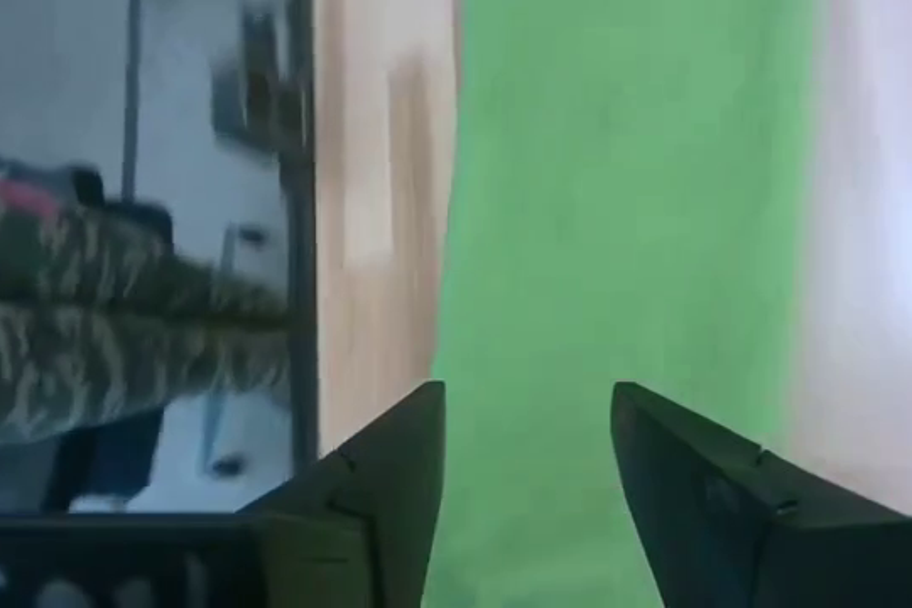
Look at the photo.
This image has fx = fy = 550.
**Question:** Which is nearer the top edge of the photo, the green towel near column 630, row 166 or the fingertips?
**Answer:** the green towel near column 630, row 166

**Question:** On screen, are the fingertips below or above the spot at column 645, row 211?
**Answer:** below

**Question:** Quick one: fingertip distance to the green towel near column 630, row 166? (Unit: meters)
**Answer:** 0.174

